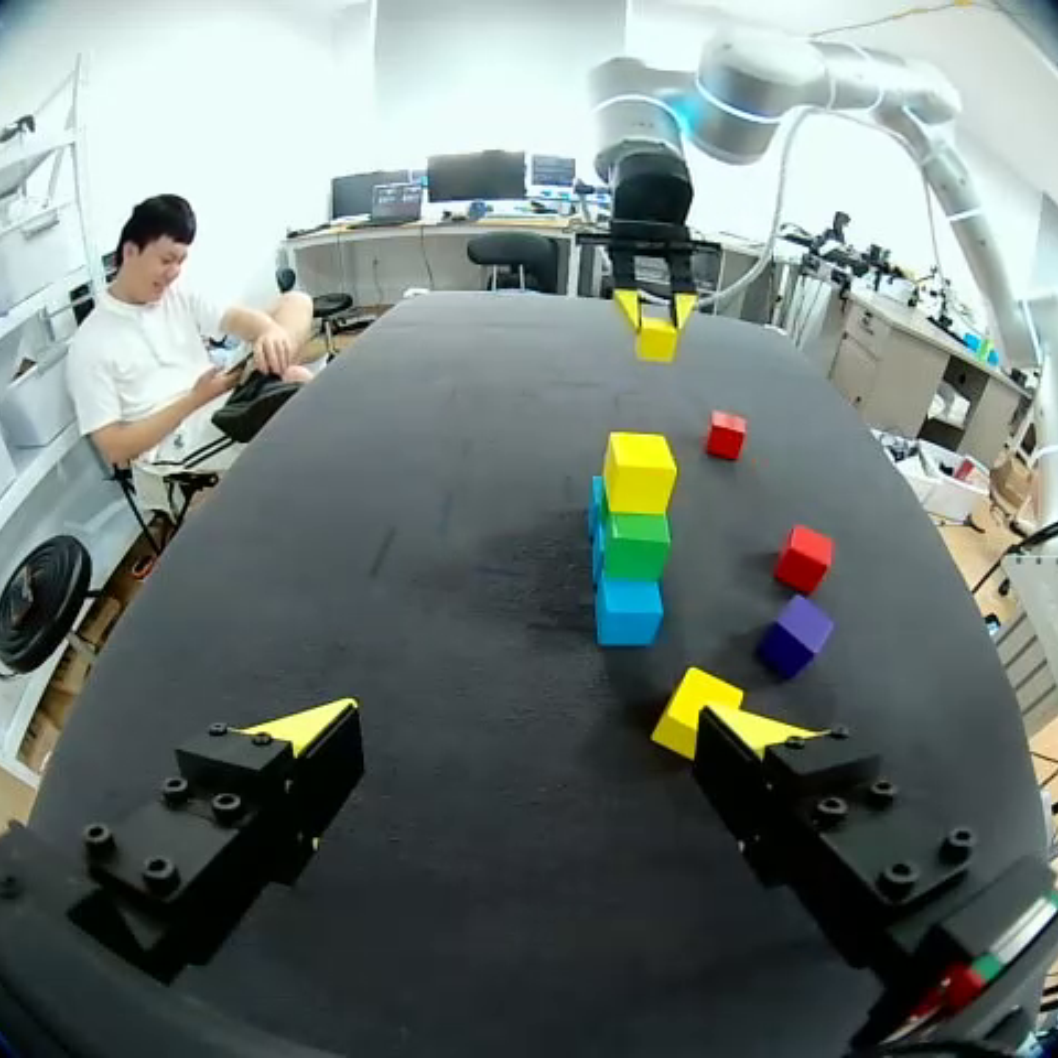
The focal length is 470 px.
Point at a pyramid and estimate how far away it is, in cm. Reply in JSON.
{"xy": [631, 538], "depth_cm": 22.4}
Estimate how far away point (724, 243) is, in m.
1.99
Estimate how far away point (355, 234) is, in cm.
206.8
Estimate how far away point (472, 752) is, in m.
0.20
